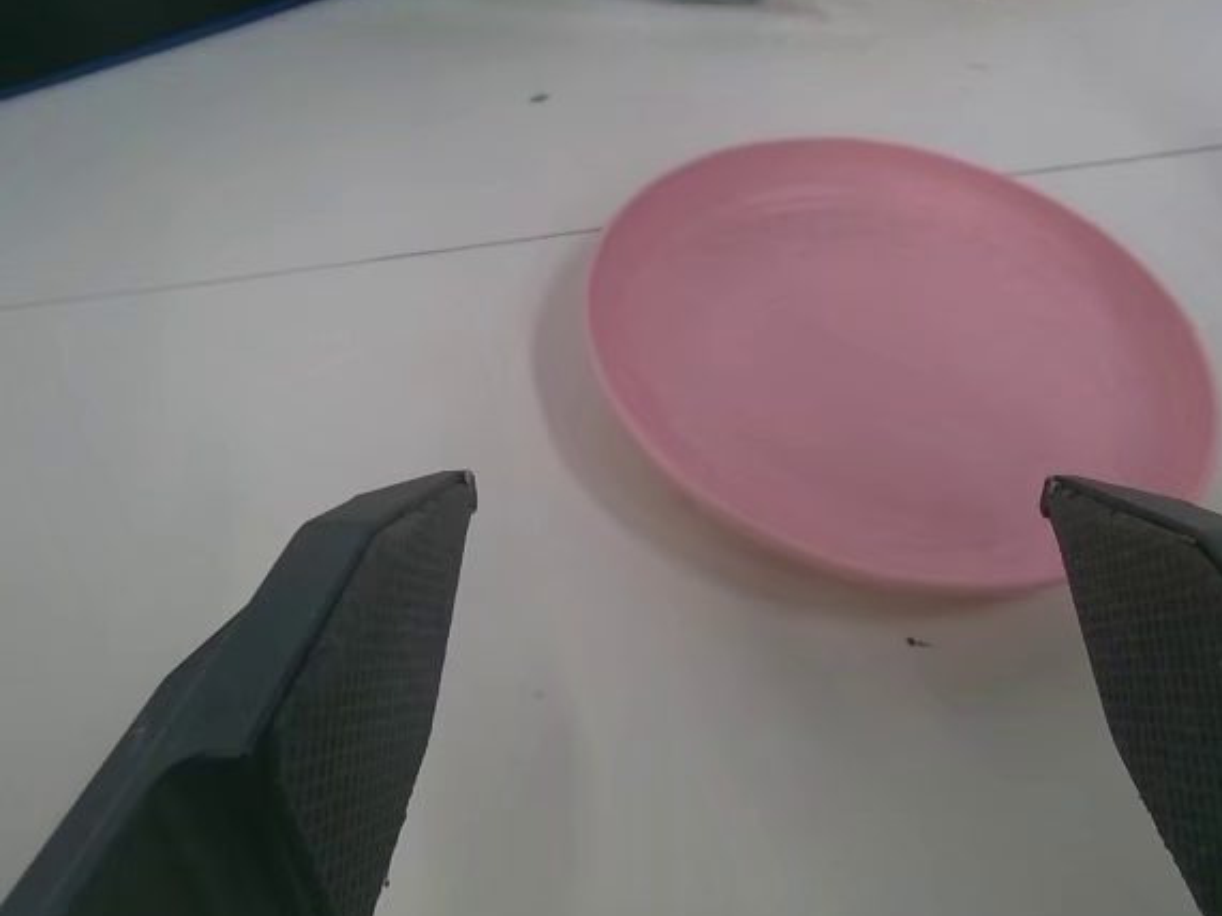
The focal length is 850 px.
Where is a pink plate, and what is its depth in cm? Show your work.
Pixel: (902, 358)
Endpoints: (589, 274), (1212, 461)
Size in the image = √((1212 - 589)² + (461 - 274)²) = 650 px
True size ≈ 19.9 cm
Distance from the camera = focal length × true size / size in the image = 850 × 19.9 / 650 = 26.0 cm
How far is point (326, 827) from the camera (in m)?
0.064
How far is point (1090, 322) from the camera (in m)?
0.301
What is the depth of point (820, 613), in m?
0.225
